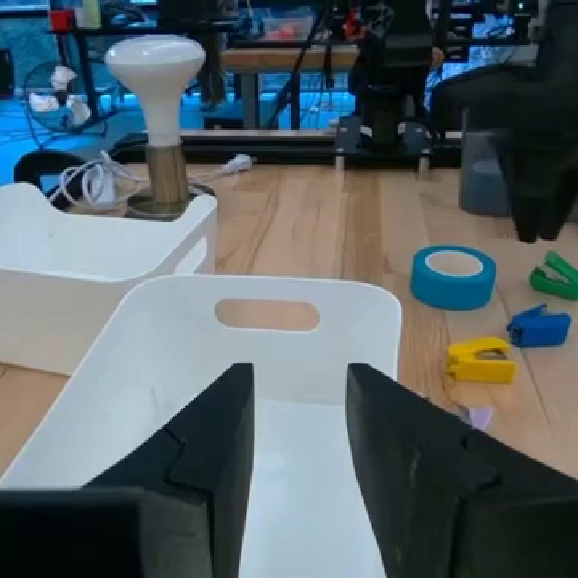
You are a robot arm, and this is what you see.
Operator: To move the roll off the picture by the shortest route, should it be slid right or left?
Robot: Right
Operator: If this photo were flipped top-to-bottom, on which side of centre would the roll be: left or right?
Robot: Right
